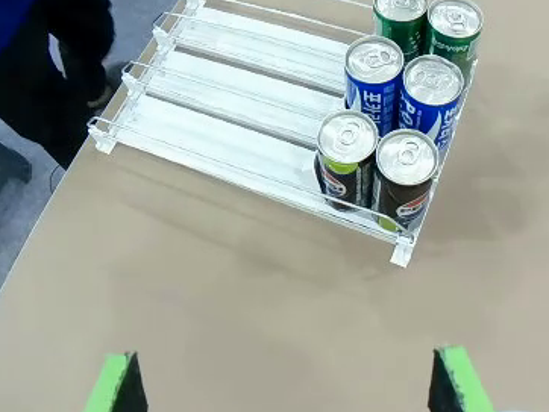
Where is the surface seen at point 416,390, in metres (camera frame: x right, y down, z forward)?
(0.132, 0.173, 0.478)

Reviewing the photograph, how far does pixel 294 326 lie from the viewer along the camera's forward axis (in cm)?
51.7

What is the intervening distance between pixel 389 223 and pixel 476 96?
19.7cm

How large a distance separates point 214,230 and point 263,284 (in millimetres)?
78

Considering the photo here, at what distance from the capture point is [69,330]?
545 mm

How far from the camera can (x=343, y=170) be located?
44.4 centimetres

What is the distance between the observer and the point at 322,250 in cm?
54.2

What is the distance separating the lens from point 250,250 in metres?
0.552

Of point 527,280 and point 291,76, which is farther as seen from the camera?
point 291,76

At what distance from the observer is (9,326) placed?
557 mm

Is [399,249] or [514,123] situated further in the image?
[514,123]

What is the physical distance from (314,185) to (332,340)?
0.525 ft

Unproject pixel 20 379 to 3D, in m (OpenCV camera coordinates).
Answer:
(-0.278, 0.191, 0.532)

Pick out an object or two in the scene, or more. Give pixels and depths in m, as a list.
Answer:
- dispenser (234, 88): 0.623 m

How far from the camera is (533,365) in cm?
46.8

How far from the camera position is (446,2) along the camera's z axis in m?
0.465

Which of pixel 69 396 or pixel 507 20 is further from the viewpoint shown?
pixel 507 20

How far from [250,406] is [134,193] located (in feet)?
0.870
